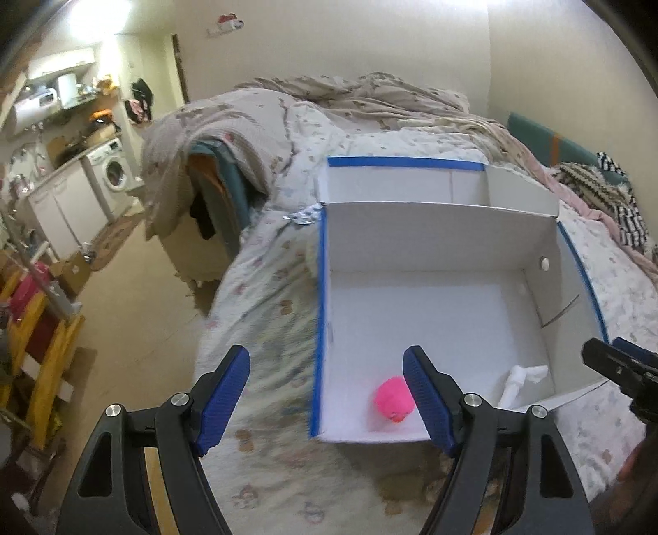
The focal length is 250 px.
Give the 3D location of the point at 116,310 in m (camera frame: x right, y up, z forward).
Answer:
(-1.174, -0.166, 1.051)

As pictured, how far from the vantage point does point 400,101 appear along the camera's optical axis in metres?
1.079

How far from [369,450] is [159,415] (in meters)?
0.232

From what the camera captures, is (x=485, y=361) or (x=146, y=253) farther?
(x=146, y=253)

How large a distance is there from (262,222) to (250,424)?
1.257 feet

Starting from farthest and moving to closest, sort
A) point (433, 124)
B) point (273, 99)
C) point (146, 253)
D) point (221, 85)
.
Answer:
1. point (146, 253)
2. point (221, 85)
3. point (433, 124)
4. point (273, 99)

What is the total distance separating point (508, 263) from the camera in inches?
12.63

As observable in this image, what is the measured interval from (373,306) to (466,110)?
1.533 metres

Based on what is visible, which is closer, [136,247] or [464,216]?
[464,216]

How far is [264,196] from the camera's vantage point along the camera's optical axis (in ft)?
1.982

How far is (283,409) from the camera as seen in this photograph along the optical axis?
25.9cm

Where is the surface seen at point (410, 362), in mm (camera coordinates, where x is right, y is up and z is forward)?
(37, -36, 104)

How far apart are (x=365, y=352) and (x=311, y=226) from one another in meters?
0.311

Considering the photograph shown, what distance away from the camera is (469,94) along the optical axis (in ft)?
3.937

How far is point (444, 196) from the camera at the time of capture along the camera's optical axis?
44.8 centimetres

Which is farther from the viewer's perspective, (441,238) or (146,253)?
(146,253)

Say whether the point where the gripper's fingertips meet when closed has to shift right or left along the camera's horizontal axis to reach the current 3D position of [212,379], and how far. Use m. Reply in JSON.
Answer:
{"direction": "left", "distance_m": 0.042}

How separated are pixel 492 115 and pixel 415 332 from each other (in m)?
1.915

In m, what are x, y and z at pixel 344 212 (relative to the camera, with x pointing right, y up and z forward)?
(0.020, 0.073, 0.268)

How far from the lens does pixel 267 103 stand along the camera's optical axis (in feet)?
2.560

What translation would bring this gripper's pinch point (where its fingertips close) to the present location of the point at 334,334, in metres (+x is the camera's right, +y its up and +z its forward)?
(0.010, -0.033, 0.181)

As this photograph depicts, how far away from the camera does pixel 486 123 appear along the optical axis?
80.2cm

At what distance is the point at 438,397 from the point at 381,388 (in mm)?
194

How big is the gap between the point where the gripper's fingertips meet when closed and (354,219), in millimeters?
181

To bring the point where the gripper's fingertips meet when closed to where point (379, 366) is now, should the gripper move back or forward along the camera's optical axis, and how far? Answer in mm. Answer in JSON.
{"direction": "forward", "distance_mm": 151}

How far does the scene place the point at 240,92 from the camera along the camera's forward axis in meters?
0.808

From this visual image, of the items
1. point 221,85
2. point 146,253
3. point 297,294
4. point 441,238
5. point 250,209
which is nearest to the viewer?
point 441,238
